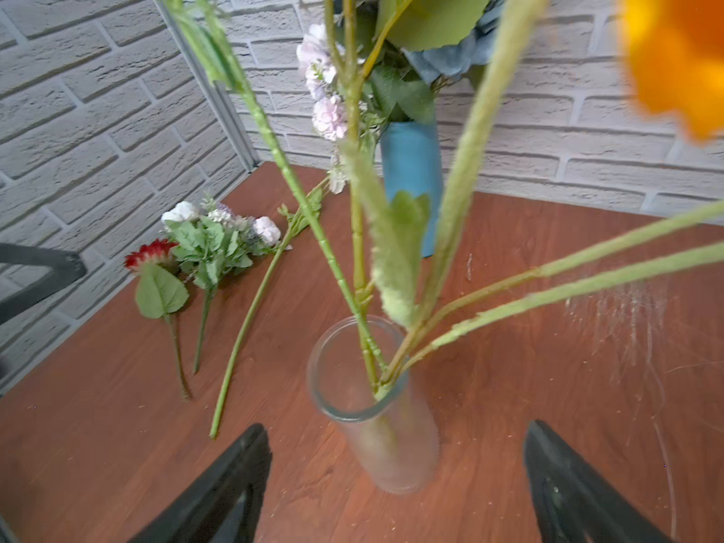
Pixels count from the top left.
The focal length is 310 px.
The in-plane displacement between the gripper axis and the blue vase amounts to 21 mm right and 47 mm up.
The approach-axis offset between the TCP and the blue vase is 331 mm.
